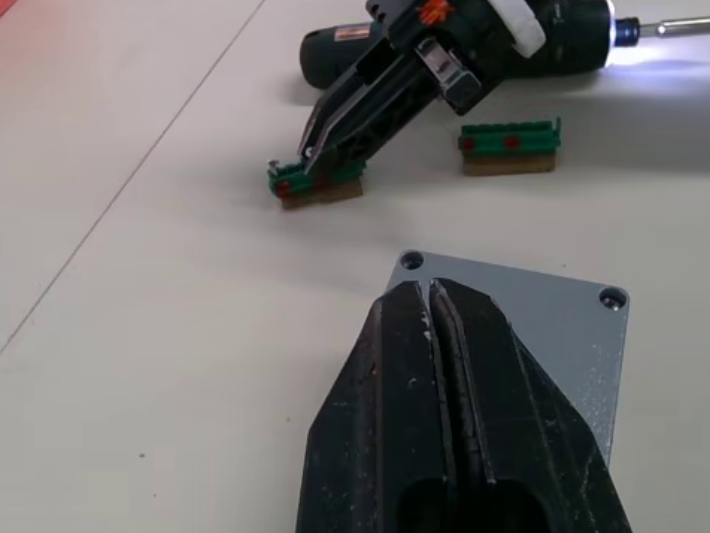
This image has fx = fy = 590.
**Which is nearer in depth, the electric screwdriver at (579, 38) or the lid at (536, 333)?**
The lid

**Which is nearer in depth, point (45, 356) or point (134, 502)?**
Point (134, 502)

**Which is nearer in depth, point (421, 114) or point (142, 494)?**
Point (142, 494)

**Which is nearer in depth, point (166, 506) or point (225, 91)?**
Point (166, 506)

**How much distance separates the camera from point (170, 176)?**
32.0 centimetres

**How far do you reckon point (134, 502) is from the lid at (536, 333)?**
15.3 centimetres

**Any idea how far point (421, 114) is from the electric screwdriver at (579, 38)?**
8.8 centimetres

